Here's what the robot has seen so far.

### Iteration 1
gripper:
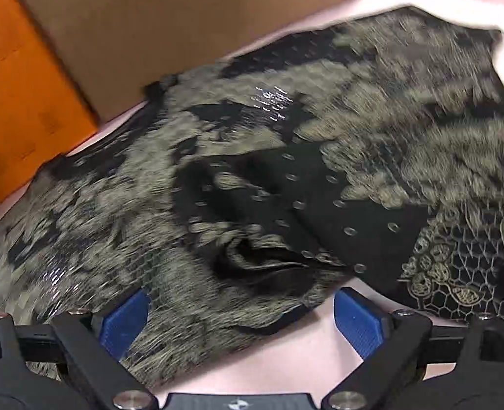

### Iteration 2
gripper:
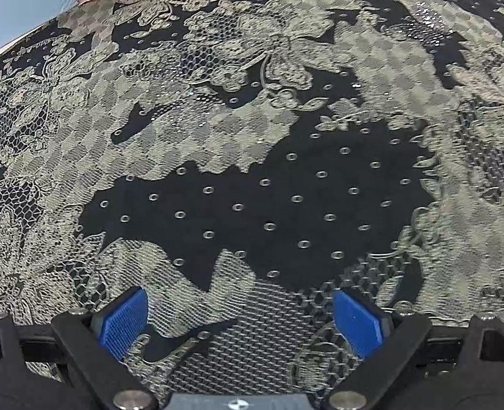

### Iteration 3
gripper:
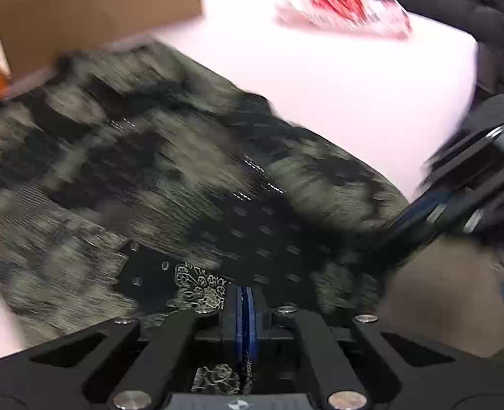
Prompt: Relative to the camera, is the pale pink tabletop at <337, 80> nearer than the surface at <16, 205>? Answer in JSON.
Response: {"value": false}

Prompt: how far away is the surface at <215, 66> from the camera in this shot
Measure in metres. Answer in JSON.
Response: {"value_m": 0.53}

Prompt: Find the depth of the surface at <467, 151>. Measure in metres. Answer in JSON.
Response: {"value_m": 0.22}

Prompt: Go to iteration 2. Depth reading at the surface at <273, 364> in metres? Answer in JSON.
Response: {"value_m": 0.16}

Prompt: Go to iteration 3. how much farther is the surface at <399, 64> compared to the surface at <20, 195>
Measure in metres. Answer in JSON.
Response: {"value_m": 0.25}

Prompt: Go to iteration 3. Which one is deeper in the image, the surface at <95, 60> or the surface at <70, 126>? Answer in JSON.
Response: {"value": "surface at <95, 60>"}

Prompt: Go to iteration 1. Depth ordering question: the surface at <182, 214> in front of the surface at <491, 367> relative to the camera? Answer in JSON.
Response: {"value": false}

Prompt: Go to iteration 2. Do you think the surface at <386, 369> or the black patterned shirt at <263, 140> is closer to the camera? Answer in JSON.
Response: {"value": "surface at <386, 369>"}

